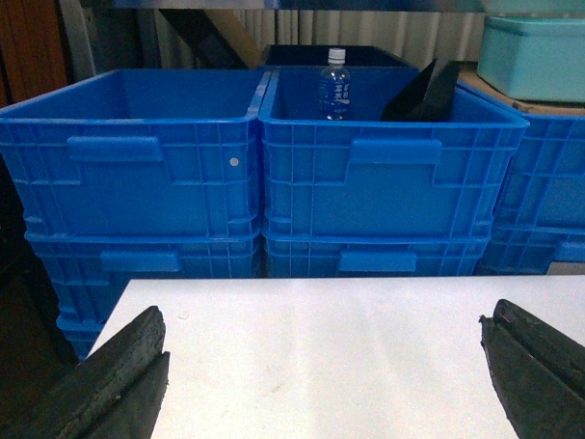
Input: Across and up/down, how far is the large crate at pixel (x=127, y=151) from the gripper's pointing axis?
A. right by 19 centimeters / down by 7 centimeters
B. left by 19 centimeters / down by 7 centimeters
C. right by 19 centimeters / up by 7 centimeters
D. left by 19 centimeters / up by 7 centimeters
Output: B. left by 19 centimeters / down by 7 centimeters
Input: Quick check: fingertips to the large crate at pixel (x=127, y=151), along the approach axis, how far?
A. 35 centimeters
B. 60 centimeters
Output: A. 35 centimeters
